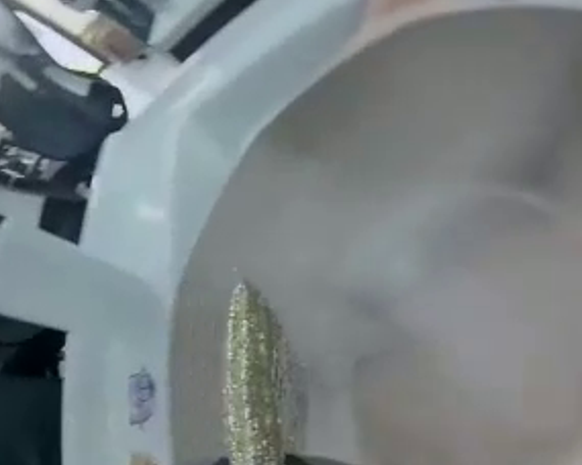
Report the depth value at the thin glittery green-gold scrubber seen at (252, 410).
Approximately 82 mm
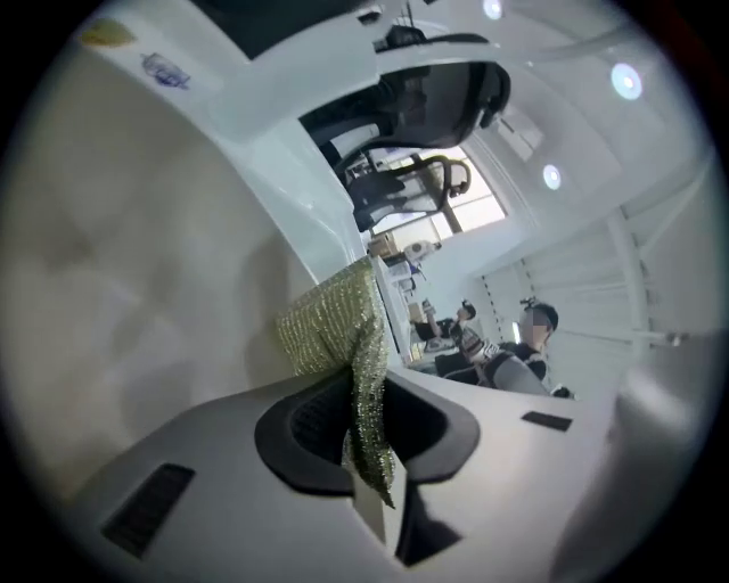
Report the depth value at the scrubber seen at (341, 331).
Approximately 102 mm
